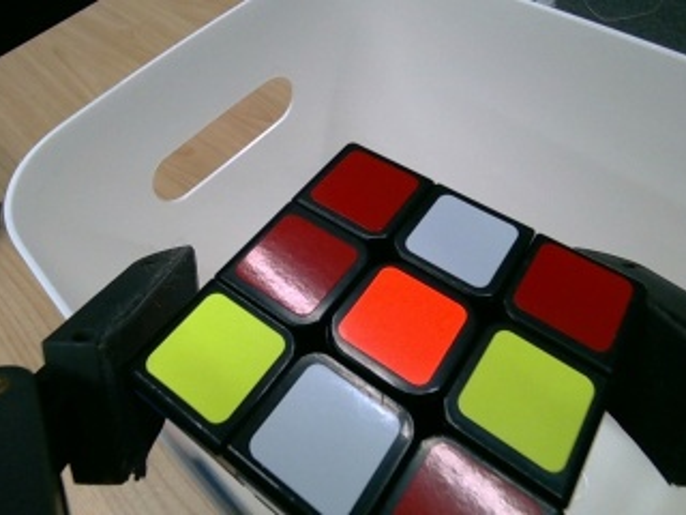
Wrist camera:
Q1. Where in the image can you see the scrambled puzzle cube?
A1. (404, 331)

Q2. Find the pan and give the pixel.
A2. no pan in view

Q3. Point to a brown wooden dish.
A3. not in the image

Q4. please estimate depth for pixel (294, 365)
I need it in cm. No need to be exact. Spell it out.
A4. seven centimetres

